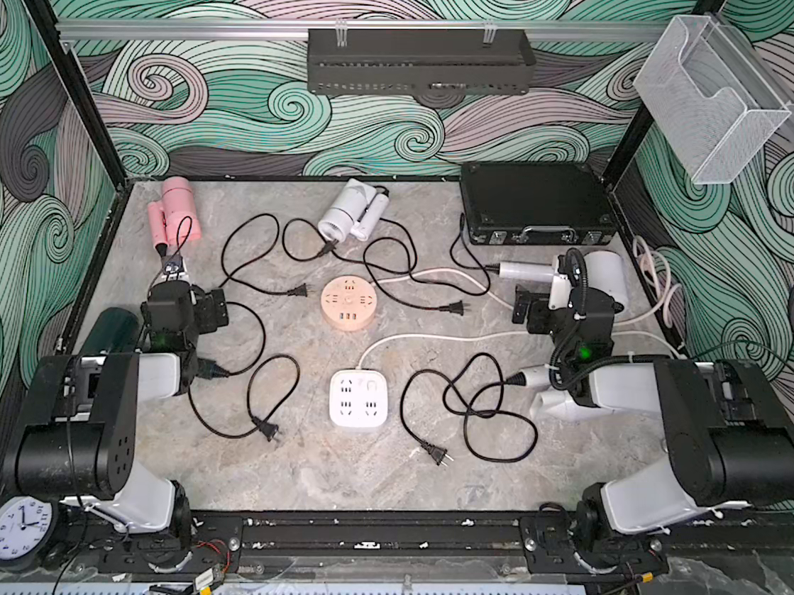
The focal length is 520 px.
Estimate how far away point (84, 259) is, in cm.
112.3
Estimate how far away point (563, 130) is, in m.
1.185
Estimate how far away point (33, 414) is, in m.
0.469
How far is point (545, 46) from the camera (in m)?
1.017
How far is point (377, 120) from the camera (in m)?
1.153
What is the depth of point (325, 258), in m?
1.081
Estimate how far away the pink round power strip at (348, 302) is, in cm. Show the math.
Real size ≈ 10.7 cm
Opposite edges: (328, 283), (367, 322)
Size in the image = sqrt((367 - 328)^2 + (322 - 283)^2) = 55 px
Distance from the camera = focal length * real size / size in the image = 520 * 10.7 / 55 = 101.2 cm
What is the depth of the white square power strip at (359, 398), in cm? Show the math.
Real size ≈ 9.6 cm
Opposite edges: (359, 369), (359, 428)
Size in the image = 428 - 369 = 59 px
Distance from the camera = focal length * real size / size in the image = 520 * 9.6 / 59 = 84.6 cm
